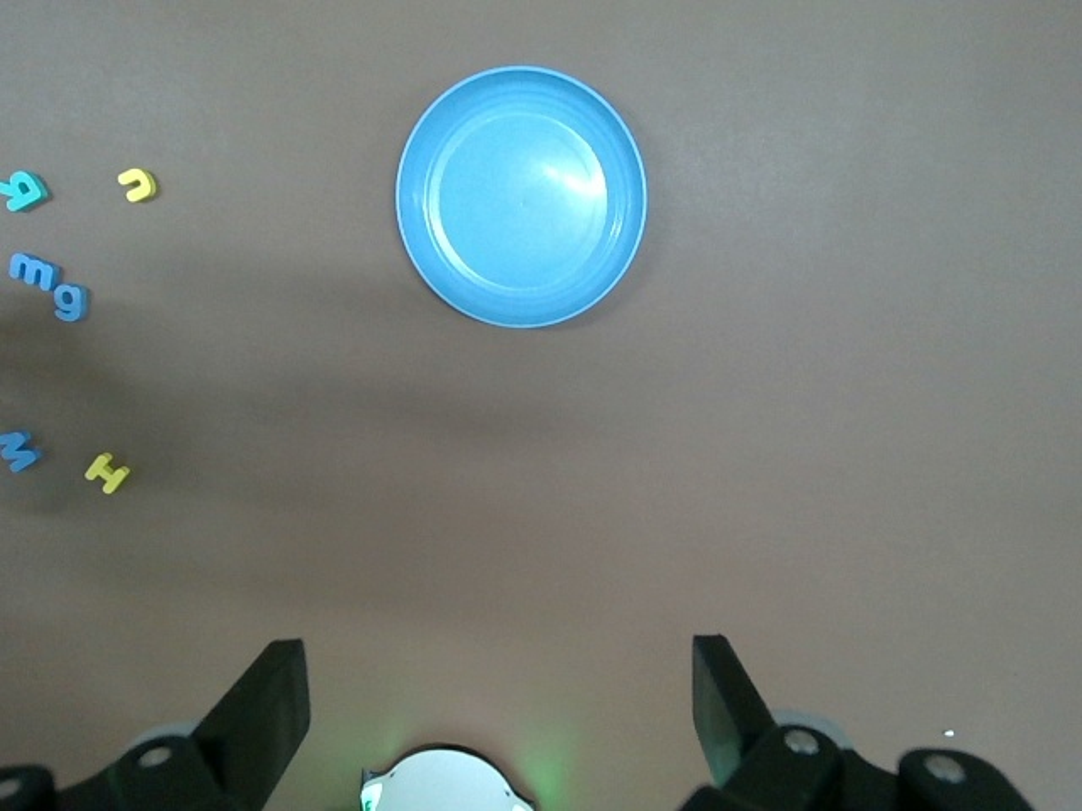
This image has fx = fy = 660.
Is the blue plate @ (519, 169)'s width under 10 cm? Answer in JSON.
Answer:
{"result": false}
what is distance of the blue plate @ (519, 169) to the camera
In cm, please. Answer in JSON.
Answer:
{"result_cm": 52.1}
